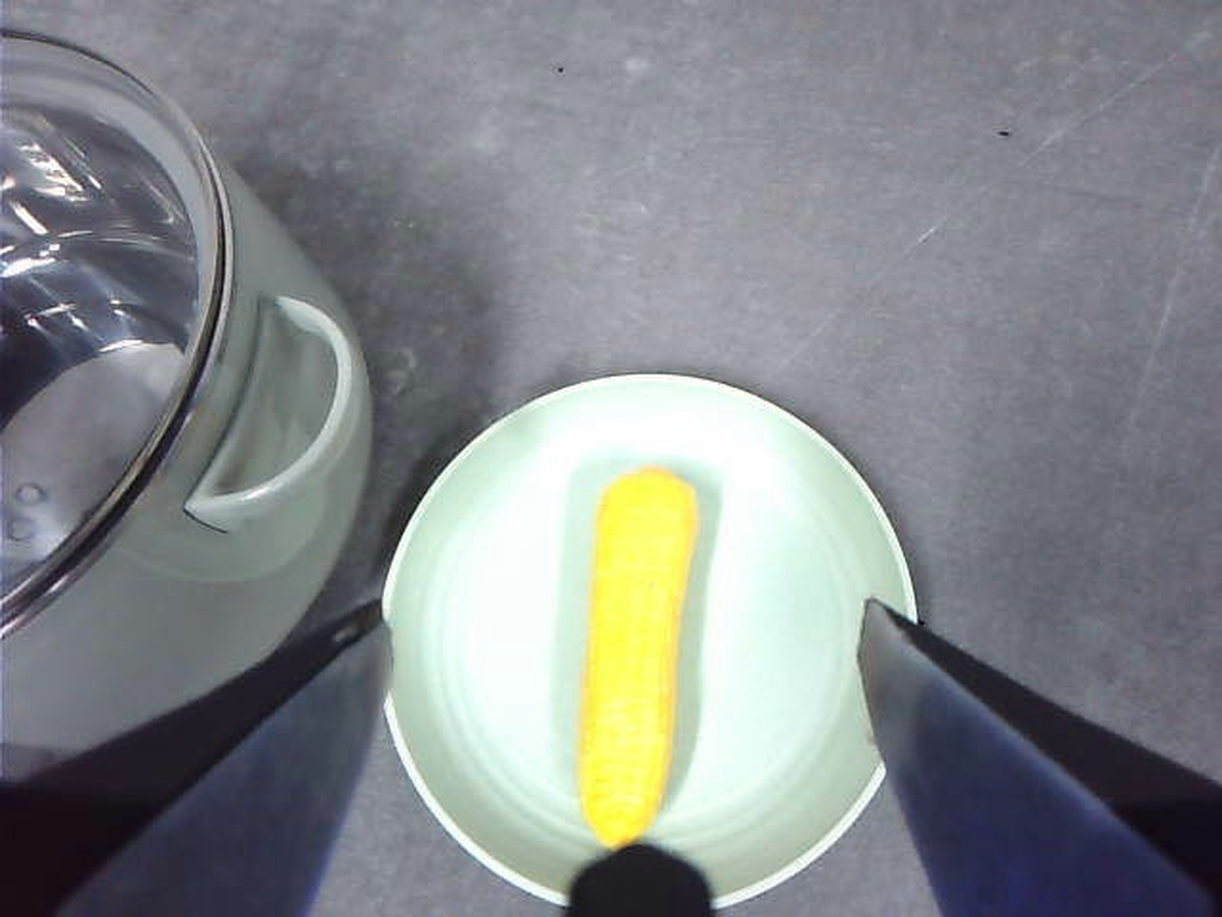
Check the length of the corn.
5.2 inches
Give your best guess for how wide the corn is.
1.3 inches
how far away is the lid from the camera in this shot
13.1 inches
